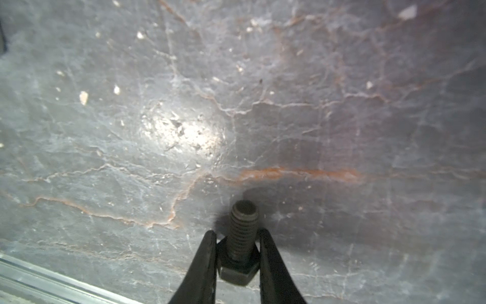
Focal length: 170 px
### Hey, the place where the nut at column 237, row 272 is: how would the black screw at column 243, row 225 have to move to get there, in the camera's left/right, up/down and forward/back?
Left: 3 millimeters, then down: 23 millimeters, then forward: 3 millimeters

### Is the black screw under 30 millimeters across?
Yes

